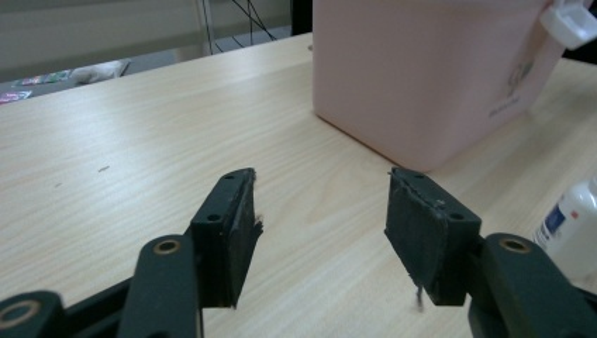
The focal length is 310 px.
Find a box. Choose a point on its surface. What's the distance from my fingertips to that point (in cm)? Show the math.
Where the fingertips would meet: at (324, 189), depth ≈ 11.4 cm
Box: at (416, 69), depth ≈ 21.0 cm
Ahead = object depth − fingertip depth = 21.0 − 11.4 = 9.6 cm
Right of the fingertips ≈ 7.1 cm
Down from the fingertips ≈ -7.6 cm
Total distance = √(ahead² + right² + down²) = √(9.6² + 7.1² + (-7.6)²) = 14.2 cm
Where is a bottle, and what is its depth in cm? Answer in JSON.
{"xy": [570, 226], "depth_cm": 16.4}
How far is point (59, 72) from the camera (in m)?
1.24
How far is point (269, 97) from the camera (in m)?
0.37
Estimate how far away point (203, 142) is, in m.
0.29
